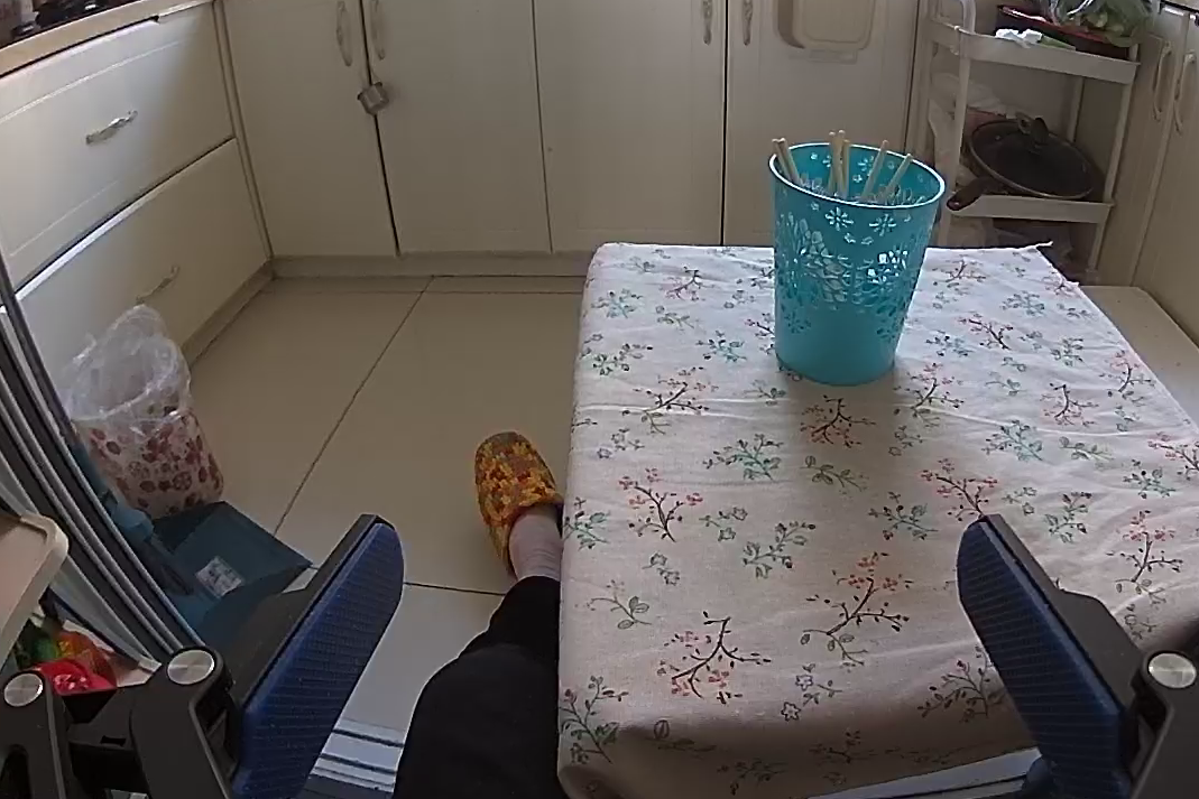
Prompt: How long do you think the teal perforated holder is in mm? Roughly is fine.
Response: 197

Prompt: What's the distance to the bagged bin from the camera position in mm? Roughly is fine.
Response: 766

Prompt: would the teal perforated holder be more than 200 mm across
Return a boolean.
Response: False

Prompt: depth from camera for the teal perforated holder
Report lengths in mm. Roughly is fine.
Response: 465

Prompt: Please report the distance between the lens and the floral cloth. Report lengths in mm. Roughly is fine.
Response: 394

